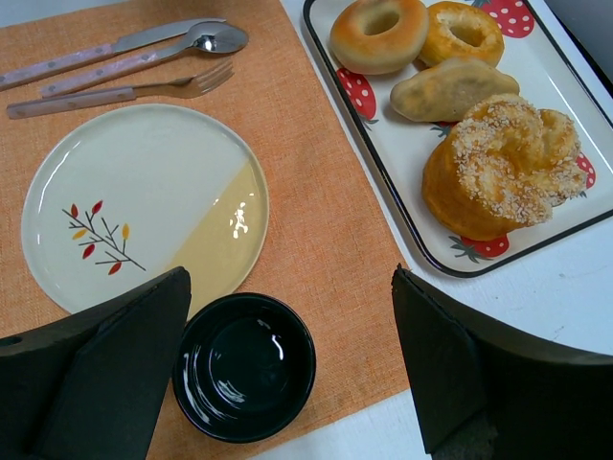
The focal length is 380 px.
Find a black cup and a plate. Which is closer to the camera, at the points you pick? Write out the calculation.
Black cup: pixel (244, 379), depth ≈ 29.5 cm
Plate: pixel (134, 201), depth ≈ 33.1 cm
Depths: 29.5 < 33.1
Answer: black cup
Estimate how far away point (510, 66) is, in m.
0.425
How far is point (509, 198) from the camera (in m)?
0.293
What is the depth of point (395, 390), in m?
0.294
